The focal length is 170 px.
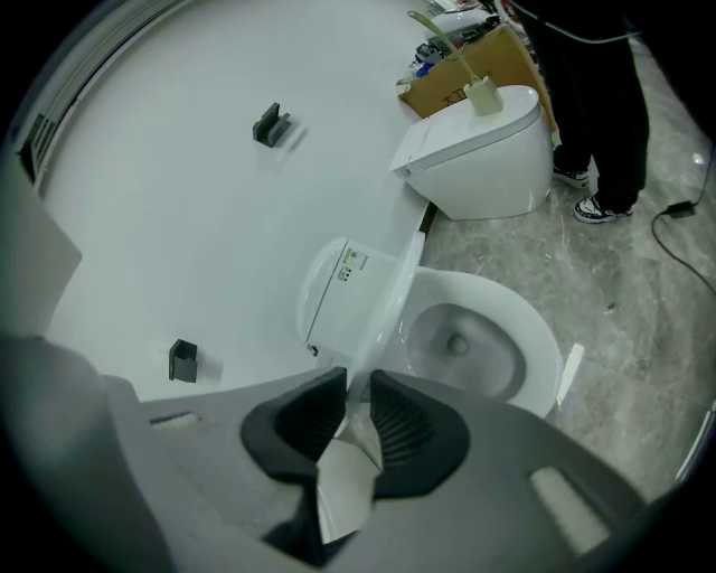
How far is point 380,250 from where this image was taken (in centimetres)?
94.0

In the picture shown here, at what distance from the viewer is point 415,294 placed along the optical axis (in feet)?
1.396

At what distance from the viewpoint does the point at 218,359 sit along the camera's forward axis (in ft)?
2.111

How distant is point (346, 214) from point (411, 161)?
0.390 metres

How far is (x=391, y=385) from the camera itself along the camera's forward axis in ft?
0.277

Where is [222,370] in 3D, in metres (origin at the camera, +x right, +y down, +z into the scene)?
(-0.692, 0.437, 0.657)

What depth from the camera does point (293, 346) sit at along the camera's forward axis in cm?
81.4

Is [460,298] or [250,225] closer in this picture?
[460,298]

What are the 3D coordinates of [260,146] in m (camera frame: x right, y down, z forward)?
(-0.441, -0.617, 0.559)

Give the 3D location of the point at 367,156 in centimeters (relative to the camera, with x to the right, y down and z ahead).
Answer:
(4.5, -70.3, 79.1)

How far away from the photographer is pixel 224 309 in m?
0.634

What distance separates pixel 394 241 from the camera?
97.1cm

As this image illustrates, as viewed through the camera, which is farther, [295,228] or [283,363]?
[283,363]

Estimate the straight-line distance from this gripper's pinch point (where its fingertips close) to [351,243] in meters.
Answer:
0.453

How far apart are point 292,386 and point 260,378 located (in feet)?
3.128

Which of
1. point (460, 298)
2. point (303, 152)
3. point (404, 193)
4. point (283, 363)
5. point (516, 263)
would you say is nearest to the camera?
point (460, 298)

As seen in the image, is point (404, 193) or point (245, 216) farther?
point (404, 193)

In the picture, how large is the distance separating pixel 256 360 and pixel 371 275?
0.721 m

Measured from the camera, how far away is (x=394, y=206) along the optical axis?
0.927m

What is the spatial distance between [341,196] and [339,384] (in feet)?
2.784

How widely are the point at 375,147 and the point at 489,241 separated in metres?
0.798

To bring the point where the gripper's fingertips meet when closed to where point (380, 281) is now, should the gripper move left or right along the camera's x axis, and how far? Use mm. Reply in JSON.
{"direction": "right", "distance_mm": 82}

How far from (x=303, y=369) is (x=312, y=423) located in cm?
93.1

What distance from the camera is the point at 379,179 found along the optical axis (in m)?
0.851

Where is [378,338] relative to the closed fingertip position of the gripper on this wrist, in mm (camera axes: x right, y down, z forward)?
(20, -16, 5)

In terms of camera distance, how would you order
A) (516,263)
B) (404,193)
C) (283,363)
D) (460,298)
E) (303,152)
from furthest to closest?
(404,193)
(283,363)
(303,152)
(516,263)
(460,298)

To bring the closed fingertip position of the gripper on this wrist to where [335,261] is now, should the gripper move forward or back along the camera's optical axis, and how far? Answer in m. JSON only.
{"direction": "forward", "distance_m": 0.416}
